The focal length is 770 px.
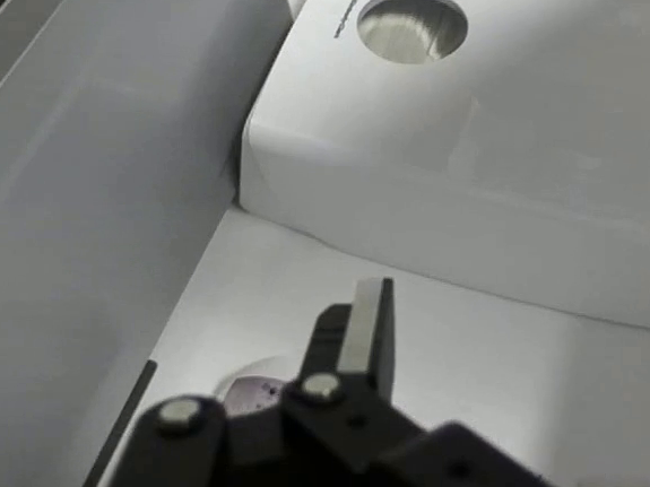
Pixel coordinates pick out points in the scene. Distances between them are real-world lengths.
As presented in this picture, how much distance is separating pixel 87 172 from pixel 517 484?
405mm

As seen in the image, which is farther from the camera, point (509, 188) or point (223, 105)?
point (223, 105)

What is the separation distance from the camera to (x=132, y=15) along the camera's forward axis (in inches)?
17.72

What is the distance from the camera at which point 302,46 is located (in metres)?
0.57

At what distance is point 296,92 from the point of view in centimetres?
55.9

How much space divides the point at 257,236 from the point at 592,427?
30.2 centimetres

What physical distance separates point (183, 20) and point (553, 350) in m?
0.35

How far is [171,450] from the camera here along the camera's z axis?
0.11m

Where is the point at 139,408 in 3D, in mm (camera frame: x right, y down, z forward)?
(-132, 120, 601)

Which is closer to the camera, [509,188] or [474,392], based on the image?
[509,188]

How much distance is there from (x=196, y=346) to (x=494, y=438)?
0.23m

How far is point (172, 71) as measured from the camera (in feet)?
1.66

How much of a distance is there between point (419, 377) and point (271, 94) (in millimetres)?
235

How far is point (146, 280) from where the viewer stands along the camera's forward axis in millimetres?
554

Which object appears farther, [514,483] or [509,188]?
[509,188]

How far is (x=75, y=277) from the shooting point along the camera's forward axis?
1.563 feet

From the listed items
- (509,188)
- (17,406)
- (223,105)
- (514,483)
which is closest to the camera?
(514,483)

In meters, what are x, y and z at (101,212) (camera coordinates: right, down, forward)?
(-0.129, -0.019, 0.481)

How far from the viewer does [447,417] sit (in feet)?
1.85

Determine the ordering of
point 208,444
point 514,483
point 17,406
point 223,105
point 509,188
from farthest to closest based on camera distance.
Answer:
point 223,105 > point 509,188 > point 17,406 > point 208,444 > point 514,483

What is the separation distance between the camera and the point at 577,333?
22.75 inches

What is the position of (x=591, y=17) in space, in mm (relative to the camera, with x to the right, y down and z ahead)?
(199, -170, 552)

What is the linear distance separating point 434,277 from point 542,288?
0.09 m
